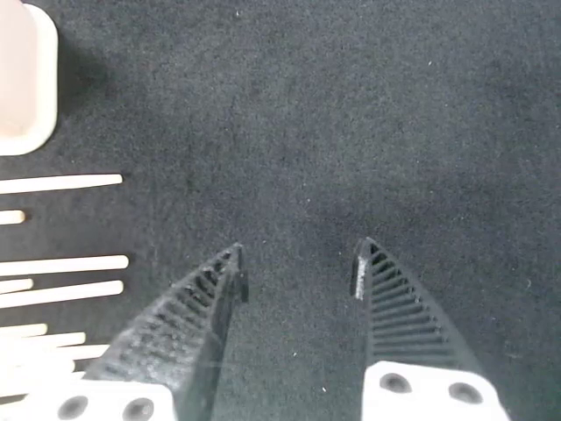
| depth of the spot at 520,188 | 6.9 inches |
| range to the spot at 88,103 | 7.3 inches |
| the spot at 508,39 camera distance | 7.2 inches |
| the spot at 88,103 ↔ the spot at 301,348 distance | 5.8 inches |
| the spot at 262,95 distance to camera | 7.2 inches |
| measured distance the spot at 262,95 to the spot at 520,188 | 4.8 inches |
| the spot at 159,38 distance from viewpoint | 7.4 inches |
| measured distance the spot at 159,38 to the spot at 508,39 | 6.3 inches |
